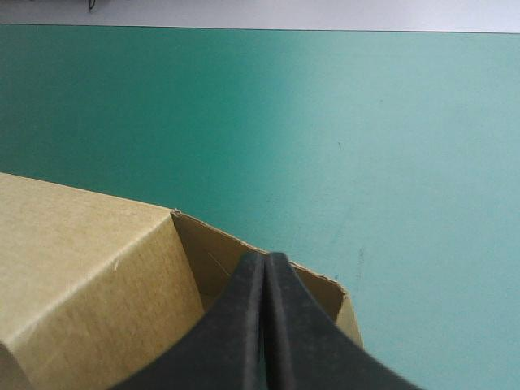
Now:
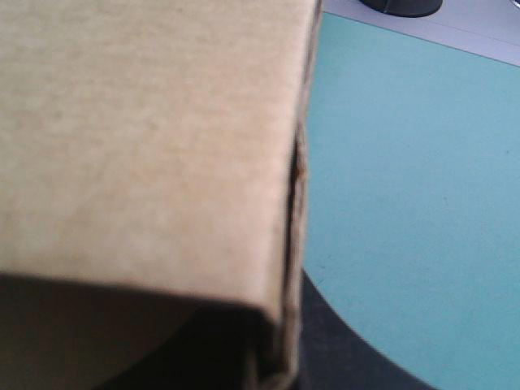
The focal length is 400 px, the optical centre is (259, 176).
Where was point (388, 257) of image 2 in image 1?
[299, 184]
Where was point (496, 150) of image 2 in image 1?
[369, 93]
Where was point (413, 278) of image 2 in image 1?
[313, 191]
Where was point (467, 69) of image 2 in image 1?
[352, 35]
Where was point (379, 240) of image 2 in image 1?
[293, 175]
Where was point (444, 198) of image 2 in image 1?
[333, 137]
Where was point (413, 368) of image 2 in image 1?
[314, 238]
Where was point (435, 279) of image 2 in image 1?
[326, 188]
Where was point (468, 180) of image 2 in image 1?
[349, 121]
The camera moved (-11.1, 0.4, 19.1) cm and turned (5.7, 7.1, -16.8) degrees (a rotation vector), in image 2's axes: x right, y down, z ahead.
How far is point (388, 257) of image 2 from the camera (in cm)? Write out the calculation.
Match in image 1: (299, 184)
Lens distortion: small
With the camera's turn undone = (299, 184) rotated by (-5.7, -7.1, 16.8) degrees = (240, 227)
Disparity in x = 240 − 388 = -148 px
Pixels from centre = 240 − 259 = -19 px
Depth = (focal length × move right − pixels from centre × move ahead) ÷ disparity = (400 × (-11.1) − (-19) × 19.1) ÷ (-148) = (-4440 − (-362.9)) ÷ (-148) = -4077.1 ÷ (-148) = 27.5 cm
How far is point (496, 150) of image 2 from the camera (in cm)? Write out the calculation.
Match in image 1: (369, 93)
Lens distortion: small
With the camera's turn undone = (369, 93) rotated by (-5.7, -7.1, 16.8) degrees = (330, 162)
Disparity in x = 330 − 496 = -166 px
Pixels from centre = 330 − 259 = 71 px
Depth = (focal length × move right − pixels from centre × move ahead) ÷ disparity = (400 × (-11.1) − 71 × 19.1) ÷ (-166) = (-4440 − 1356.1) ÷ (-166) = -5796.1 ÷ (-166) = 34.9 cm
